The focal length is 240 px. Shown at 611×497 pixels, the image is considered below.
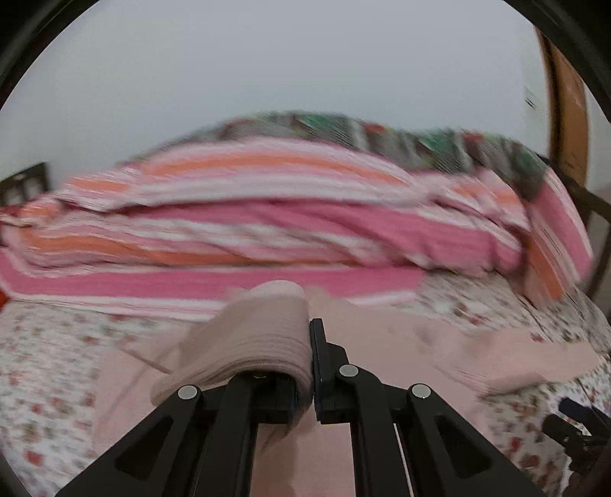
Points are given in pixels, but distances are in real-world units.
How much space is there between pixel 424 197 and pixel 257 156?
29.0 cm

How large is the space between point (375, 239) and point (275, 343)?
0.30 metres

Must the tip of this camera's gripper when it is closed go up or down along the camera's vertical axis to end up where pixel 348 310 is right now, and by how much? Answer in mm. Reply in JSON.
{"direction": "down", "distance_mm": 25}

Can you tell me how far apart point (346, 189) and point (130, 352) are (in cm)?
38.2

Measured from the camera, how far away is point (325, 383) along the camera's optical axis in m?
0.07

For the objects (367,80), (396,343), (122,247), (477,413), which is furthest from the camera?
(367,80)

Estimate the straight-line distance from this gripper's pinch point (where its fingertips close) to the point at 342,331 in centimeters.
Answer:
16.1

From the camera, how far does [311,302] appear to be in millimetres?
317

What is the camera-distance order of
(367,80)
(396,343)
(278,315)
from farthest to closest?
1. (367,80)
2. (396,343)
3. (278,315)

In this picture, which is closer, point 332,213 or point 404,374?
point 404,374

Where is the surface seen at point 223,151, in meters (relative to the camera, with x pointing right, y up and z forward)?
(-0.133, 0.195, 0.351)

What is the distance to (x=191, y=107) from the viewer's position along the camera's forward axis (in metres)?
0.48

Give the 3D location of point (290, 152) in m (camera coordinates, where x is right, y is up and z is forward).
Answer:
(-0.019, 0.186, 0.355)

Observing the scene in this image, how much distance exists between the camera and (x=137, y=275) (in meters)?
0.35

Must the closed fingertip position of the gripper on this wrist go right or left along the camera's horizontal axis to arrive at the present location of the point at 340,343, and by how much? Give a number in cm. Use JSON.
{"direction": "right", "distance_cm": 4.5}

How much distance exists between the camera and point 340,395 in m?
0.07

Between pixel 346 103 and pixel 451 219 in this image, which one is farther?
pixel 346 103

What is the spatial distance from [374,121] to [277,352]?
0.57m

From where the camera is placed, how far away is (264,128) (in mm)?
410

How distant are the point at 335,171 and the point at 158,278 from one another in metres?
0.35

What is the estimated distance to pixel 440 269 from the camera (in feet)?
1.44

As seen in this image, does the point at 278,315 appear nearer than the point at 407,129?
Yes

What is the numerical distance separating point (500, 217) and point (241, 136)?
0.55 m

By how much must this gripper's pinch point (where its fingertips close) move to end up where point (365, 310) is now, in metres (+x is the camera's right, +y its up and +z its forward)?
(0.089, -0.028, 0.185)

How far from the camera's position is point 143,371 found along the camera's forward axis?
0.697 feet

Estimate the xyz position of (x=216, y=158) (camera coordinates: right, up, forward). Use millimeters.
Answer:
(-139, 175, 338)

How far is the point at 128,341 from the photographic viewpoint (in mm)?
246
